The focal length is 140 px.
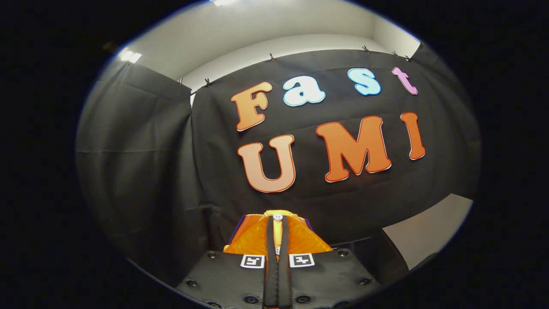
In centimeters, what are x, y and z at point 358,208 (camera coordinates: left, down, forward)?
(-43.5, 29.8, 62.9)

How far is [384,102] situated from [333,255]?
91.8 cm

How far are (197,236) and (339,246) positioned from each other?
0.855 metres

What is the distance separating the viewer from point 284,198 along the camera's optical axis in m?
0.744

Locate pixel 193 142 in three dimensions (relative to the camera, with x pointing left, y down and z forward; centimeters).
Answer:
(58.2, -14.2, 83.8)

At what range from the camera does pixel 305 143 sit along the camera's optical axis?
71.2cm

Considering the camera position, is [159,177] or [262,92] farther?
[262,92]

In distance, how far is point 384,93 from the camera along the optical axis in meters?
0.583

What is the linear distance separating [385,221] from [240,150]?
1025 millimetres

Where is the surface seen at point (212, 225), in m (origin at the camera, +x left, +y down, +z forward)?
(0.411, 0.465, 0.717)

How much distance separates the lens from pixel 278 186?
751mm

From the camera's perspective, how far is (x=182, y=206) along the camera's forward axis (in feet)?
2.001

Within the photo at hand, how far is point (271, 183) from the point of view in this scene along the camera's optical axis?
762 millimetres

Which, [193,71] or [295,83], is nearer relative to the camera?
[295,83]

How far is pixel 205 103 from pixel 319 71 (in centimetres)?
88.6

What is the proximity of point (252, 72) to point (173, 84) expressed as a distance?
2.113ft

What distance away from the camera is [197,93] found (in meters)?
0.979

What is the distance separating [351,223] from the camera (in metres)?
0.636

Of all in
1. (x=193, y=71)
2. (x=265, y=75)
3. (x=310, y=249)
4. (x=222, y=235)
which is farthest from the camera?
(x=193, y=71)

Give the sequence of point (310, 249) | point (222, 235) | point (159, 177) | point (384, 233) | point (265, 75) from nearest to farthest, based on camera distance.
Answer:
point (310, 249) < point (384, 233) < point (159, 177) < point (222, 235) < point (265, 75)

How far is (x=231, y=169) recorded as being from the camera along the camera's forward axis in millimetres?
840

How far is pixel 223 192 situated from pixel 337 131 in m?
0.785

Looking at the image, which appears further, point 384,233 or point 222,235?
point 222,235
